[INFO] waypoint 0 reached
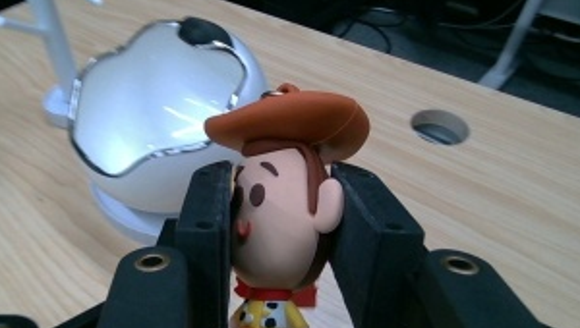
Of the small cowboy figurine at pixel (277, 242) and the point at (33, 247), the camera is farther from the point at (33, 247).
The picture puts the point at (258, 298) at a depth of 9.0 cm.
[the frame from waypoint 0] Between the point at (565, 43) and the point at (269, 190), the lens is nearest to the point at (269, 190).
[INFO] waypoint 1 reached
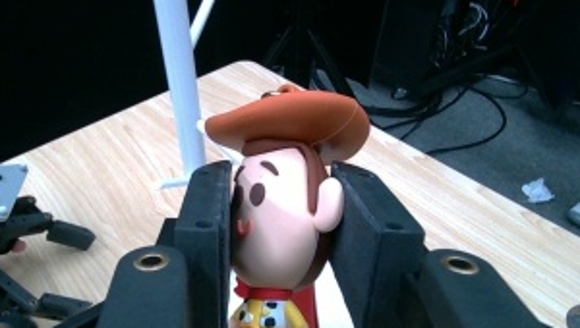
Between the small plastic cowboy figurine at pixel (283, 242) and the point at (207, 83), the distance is 55.9 cm.
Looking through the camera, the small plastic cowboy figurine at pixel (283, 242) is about 9.0 cm away.
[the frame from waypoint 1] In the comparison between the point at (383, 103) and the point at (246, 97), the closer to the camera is the point at (246, 97).
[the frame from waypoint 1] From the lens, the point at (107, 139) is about 51.8 cm away.
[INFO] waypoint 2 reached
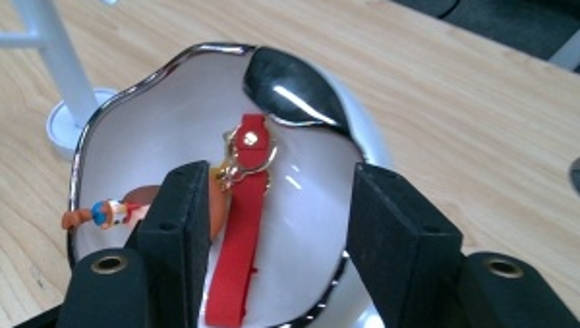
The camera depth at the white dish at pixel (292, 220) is 20.4 cm.
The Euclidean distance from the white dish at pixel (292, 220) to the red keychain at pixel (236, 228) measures 2.7 cm.
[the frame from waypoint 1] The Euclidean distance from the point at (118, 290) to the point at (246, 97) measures 54.5 cm.
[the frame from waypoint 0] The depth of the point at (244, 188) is 9.6 cm.
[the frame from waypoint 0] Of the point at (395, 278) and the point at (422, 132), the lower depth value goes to the point at (395, 278).
